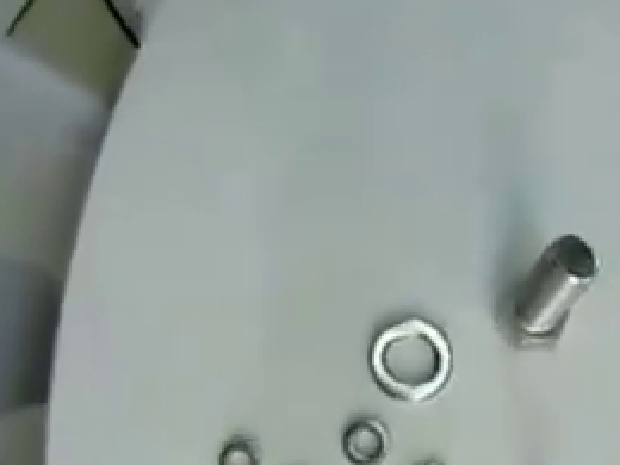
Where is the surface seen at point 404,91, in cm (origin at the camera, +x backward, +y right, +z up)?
(-27.7, 5.0, 8.1)

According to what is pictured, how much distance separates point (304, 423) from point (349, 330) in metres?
0.04

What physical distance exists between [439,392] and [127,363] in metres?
0.15

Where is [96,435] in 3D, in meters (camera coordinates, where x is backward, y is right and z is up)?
(-0.215, -0.106, -0.090)

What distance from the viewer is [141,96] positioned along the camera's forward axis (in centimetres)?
31.3

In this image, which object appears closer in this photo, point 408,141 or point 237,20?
point 408,141

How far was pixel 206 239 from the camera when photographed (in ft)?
0.83

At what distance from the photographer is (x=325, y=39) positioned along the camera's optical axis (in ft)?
1.01

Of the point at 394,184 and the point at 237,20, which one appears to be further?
the point at 237,20

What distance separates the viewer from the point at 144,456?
0.678 ft

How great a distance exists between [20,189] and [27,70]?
0.257 feet

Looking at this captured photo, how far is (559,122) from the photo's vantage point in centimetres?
25.4

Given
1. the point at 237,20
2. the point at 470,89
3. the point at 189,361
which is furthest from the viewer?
the point at 237,20

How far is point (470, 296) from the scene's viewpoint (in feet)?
0.71

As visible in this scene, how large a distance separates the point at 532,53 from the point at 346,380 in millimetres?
227

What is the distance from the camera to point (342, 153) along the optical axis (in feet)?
0.86

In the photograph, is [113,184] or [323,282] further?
[113,184]

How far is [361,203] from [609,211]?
0.411 feet

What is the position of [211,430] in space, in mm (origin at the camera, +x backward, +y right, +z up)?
(-207, -45, -84)

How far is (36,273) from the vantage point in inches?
10.96

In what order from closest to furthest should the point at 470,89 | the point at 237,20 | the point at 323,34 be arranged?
1. the point at 470,89
2. the point at 323,34
3. the point at 237,20

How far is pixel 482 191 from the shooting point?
0.24 metres
